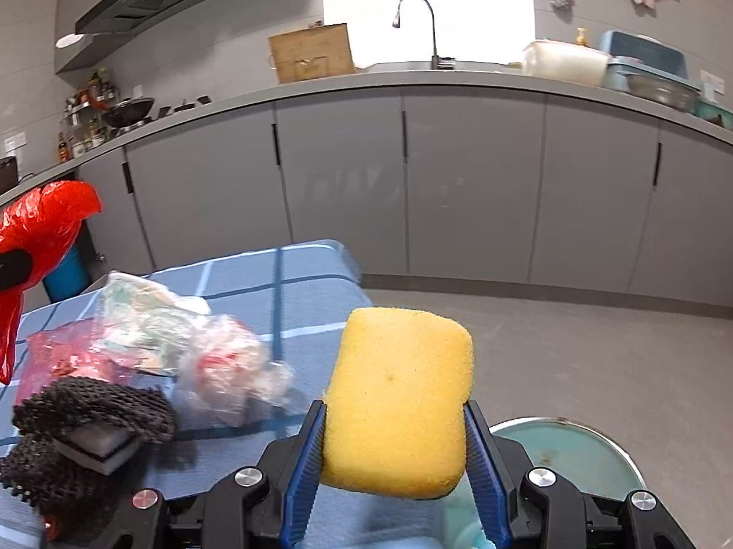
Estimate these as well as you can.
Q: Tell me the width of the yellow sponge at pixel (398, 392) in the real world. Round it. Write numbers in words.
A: five centimetres
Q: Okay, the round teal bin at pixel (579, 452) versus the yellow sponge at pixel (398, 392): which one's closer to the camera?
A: the yellow sponge
